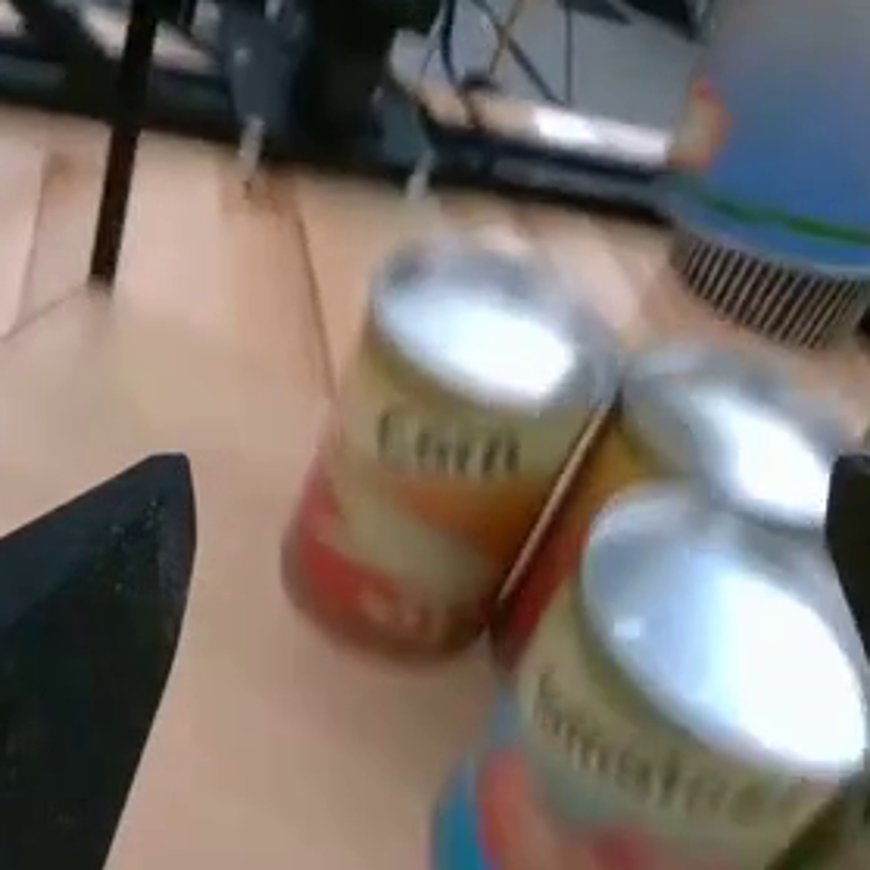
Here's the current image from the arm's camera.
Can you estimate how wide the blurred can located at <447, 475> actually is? 6.0 centimeters
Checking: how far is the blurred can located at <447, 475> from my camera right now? 24.5 centimeters
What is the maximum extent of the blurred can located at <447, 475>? 11.0 centimeters
